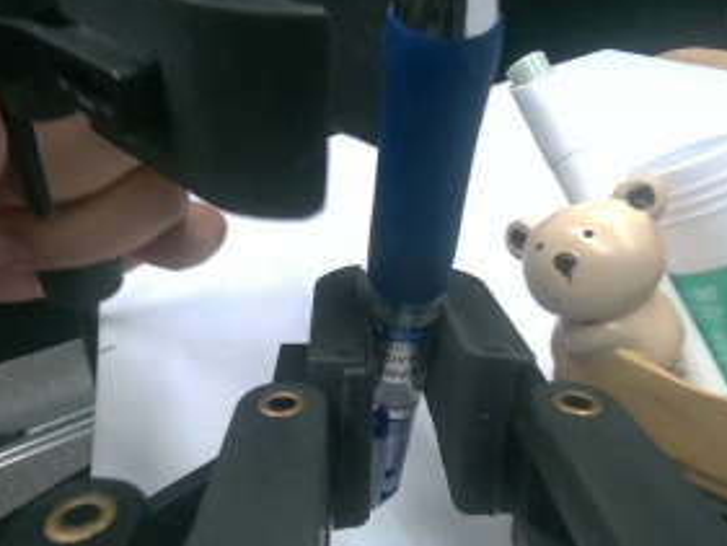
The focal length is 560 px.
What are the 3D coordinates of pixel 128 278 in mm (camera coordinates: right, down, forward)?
(-146, 3, 340)

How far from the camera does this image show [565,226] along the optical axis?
116 millimetres

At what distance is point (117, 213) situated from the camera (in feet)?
0.467

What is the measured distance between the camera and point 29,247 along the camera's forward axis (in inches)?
5.55

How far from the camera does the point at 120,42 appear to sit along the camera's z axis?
0.068 meters

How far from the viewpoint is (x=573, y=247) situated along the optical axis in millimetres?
113

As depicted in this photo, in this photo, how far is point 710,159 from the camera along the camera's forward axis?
125 mm

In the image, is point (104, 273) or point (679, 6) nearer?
point (104, 273)

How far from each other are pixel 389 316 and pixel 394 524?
122 mm

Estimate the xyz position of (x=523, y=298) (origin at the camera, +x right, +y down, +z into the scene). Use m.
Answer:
(0.073, 0.012, 0.263)

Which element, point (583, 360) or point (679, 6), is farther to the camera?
point (679, 6)

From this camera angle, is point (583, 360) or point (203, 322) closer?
point (583, 360)

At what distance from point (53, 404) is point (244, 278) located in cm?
114.9

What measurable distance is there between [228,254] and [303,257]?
0.052 metres

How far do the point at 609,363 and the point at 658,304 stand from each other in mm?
16

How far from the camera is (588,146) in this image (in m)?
0.141

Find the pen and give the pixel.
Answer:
(428, 161)

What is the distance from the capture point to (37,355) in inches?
54.66
